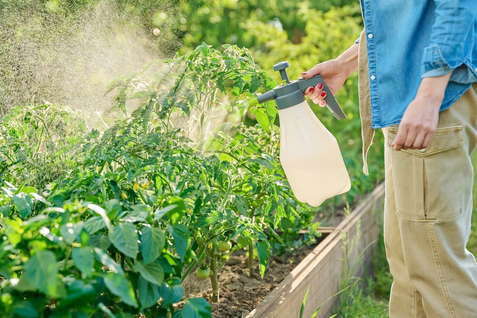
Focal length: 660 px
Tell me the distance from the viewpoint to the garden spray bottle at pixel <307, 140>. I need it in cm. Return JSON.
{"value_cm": 136.8}
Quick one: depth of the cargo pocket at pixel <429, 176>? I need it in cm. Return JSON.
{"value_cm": 127.3}
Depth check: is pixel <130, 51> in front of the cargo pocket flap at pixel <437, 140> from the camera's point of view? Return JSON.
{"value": false}
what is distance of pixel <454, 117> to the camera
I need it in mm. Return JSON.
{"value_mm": 1262}
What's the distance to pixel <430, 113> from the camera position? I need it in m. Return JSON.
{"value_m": 1.208}
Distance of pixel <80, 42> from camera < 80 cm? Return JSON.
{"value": false}
